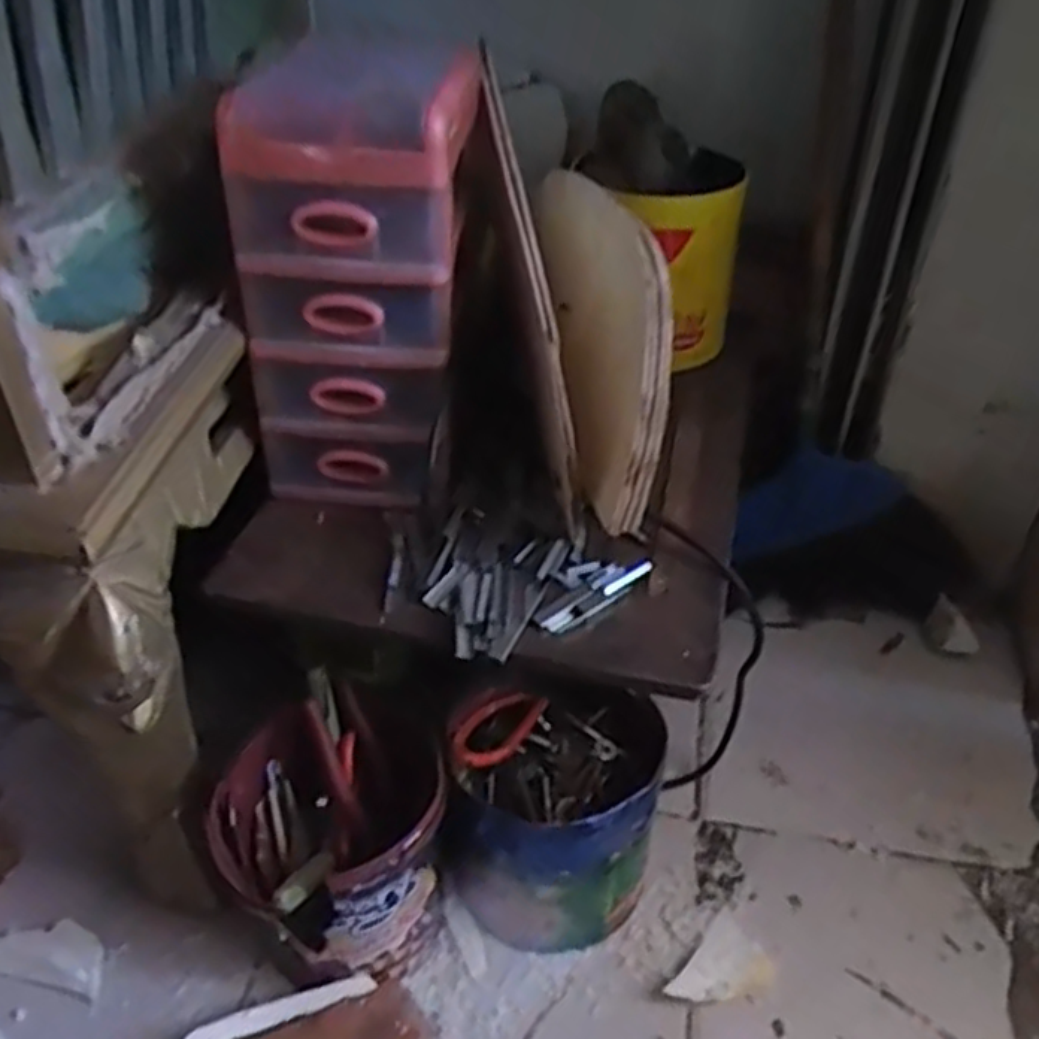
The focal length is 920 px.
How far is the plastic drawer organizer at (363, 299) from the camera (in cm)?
62.4
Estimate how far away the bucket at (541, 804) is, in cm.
65.7
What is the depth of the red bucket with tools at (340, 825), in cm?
62.2
